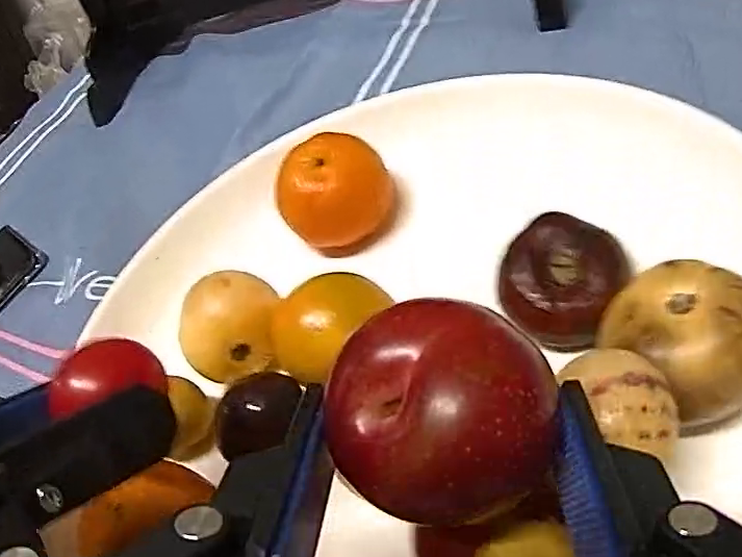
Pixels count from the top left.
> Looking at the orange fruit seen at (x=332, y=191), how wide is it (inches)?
1.6 in
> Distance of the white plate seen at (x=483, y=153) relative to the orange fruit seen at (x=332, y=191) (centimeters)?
6.1 cm
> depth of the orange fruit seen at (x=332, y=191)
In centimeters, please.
22.4 cm
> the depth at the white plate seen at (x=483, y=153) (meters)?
0.245 m
